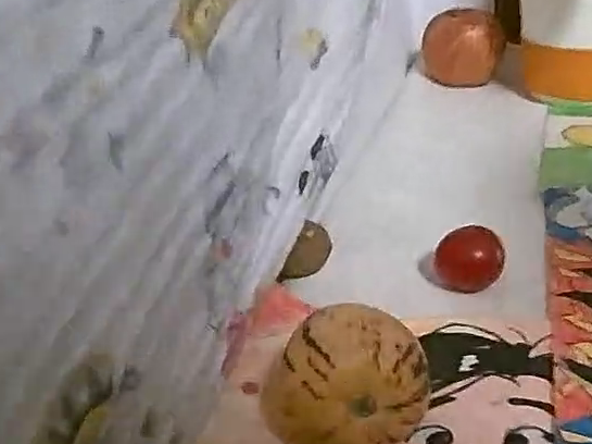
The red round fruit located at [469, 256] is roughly 3.2 centimeters across.
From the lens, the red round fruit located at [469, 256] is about 35.8 centimeters away.
